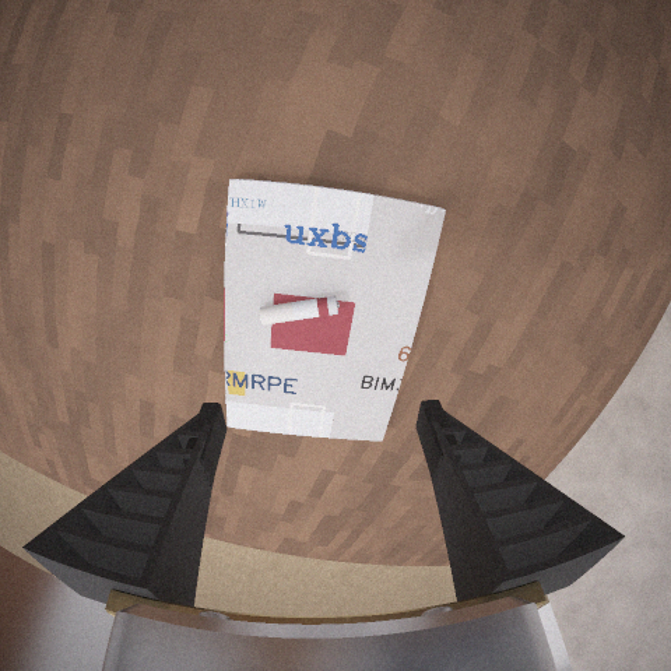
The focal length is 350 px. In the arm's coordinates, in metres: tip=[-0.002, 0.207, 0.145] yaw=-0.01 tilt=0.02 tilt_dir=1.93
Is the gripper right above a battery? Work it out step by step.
Battery: pixel (299, 311)
Where the gripper would land: (320, 306)
Error right in the picture ≈ -0.011 m
Error up in the picture ≈ -0.003 m
Picture right, in the arm's axes = (cos(yaw), sin(yaw)) = (cos(-0.01), sin(-0.01)) = (1.000, -0.010)
Picture up, in the arm's axes = (-sin(yaw), cos(yaw)) = (0.010, 1.000)
Move = error right × picture right + error up × picture up = -0.011 × (1.000, -0.010) + (-0.003) × (0.010, 1.000) = (-0.011, -0.003) m
New position = tip + move = (-0.002, 0.207) + (-0.011, -0.003) = (-0.013, 0.204) m
Length of the move = √((-0.011)² + (-0.003)²) = 0.011 m
Lined up (within 0.02 m)? 0.011 < 0.02, so yes
